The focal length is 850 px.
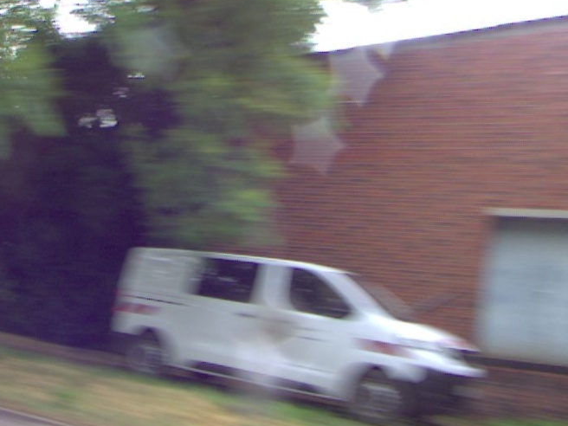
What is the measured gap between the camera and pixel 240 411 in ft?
31.8

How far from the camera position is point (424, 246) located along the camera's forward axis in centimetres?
1454

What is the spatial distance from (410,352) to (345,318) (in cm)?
86

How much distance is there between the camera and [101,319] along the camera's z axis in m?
15.8

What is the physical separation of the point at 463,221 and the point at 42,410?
7.97 m

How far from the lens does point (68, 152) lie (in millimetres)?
14897

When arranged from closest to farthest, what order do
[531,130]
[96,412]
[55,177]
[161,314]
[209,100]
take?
1. [96,412]
2. [209,100]
3. [161,314]
4. [531,130]
5. [55,177]

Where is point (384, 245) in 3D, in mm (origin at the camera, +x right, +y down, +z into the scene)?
(1577, 528, 14765)

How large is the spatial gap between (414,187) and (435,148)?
2.24ft

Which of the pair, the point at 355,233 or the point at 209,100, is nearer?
the point at 209,100

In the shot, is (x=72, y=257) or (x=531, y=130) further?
(x=72, y=257)

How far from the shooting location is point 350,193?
15117mm

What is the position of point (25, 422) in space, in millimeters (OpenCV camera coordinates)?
(-2634, 2058, 8362)

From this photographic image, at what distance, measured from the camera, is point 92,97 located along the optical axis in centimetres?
1661

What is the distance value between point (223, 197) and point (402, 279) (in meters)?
4.85

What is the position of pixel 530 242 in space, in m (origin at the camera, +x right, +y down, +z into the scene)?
(3.74, 0.47, 14.42)

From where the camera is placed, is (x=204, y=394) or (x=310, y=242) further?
(x=310, y=242)

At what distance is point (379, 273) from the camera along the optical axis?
580 inches

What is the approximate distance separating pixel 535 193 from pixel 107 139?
7.14 metres

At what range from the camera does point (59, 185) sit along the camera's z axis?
15.6 m

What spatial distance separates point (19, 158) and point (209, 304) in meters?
6.79

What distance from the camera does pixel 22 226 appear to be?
57.0 feet

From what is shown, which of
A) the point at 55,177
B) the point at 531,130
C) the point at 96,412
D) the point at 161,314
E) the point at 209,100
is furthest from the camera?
the point at 55,177
